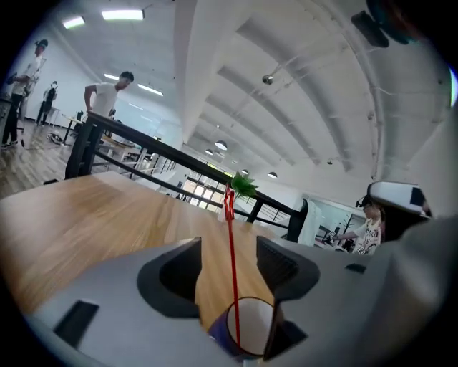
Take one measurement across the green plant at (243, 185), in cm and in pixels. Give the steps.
True span ≈ 9.8 cm
Opposite edges: (242, 175), (245, 196)
Apparent span = √((245 - 242)² + (196 - 175)²) = 21 px
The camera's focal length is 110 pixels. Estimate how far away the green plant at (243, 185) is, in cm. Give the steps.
Distance = focal length × true span / apparent span = 110 × 9.8 / 21 = 51.3 cm
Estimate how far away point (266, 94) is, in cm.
255.8
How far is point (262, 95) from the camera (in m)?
2.655
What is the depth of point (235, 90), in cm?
284.1
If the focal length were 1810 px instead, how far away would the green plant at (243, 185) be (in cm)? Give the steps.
Distance = focal length × true span / apparent span = 1810 × 9.8 / 21 = 844.7 cm
